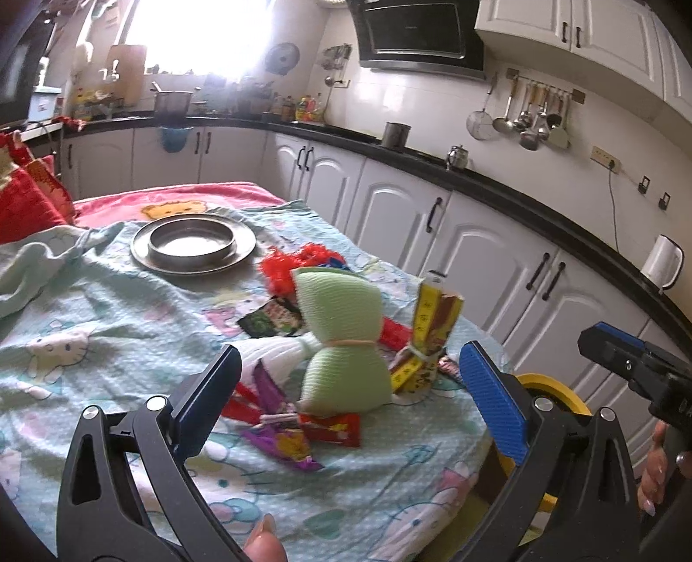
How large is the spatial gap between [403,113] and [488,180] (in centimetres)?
68.1

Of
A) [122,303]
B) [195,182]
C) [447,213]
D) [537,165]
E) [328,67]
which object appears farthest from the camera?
[328,67]

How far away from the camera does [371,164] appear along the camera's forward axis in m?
0.997

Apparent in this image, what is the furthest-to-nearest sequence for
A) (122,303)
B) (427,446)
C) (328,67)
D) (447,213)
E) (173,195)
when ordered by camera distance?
(328,67), (447,213), (173,195), (122,303), (427,446)

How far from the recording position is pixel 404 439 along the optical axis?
0.200m

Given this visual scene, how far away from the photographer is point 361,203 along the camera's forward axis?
108.0 centimetres

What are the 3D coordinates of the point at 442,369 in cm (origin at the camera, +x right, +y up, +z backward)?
(10.9, -10.0, -27.9)

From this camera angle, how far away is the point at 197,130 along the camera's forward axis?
1136mm

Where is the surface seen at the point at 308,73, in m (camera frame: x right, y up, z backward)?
(-0.324, 1.766, -1.767)

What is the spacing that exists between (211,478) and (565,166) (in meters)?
1.482

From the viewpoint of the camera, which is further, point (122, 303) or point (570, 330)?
point (570, 330)

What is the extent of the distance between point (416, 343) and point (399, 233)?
2.615 feet

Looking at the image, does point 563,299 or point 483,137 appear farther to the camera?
point 483,137

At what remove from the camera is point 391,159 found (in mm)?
914

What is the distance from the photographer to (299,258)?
340 millimetres

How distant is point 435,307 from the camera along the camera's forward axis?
0.664 ft

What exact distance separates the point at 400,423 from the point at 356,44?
7.503 feet

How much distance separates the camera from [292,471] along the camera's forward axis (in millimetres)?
150

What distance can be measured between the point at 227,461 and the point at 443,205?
881mm

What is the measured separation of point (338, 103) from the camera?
1.708 meters

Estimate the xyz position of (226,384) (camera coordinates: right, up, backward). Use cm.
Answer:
(-4.5, -4.0, -8.9)

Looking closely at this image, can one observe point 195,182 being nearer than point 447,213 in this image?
No

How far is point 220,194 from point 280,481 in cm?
62.5
